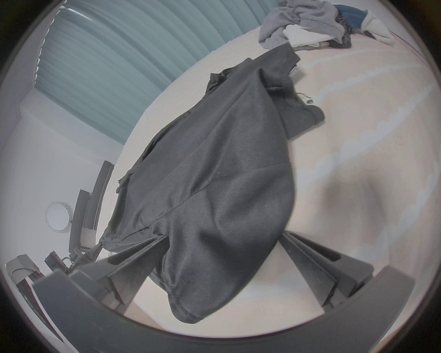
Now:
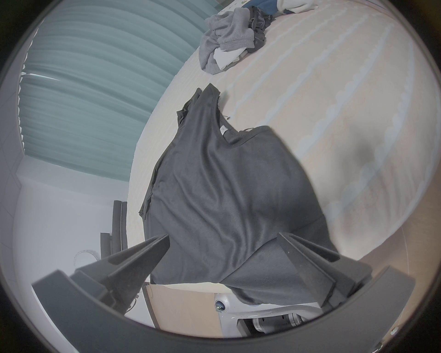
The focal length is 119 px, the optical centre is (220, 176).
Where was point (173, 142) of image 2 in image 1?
[189, 111]
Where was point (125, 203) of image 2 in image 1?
[113, 166]
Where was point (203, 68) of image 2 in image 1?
[262, 41]
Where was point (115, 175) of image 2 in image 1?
[114, 135]
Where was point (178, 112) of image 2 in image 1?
[212, 75]
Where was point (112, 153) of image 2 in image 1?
[118, 111]
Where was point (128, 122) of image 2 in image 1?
[146, 84]
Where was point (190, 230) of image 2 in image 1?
[179, 271]
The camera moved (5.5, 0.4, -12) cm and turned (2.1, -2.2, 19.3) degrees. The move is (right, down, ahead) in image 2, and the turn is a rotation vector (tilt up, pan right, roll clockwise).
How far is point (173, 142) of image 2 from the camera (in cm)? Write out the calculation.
In image 1: (189, 111)
Lens distortion: too large to triangulate
Depth: about 37.0 cm
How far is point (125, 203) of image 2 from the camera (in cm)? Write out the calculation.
In image 1: (113, 166)
Lens distortion: too large to triangulate
Depth: about 195.7 cm
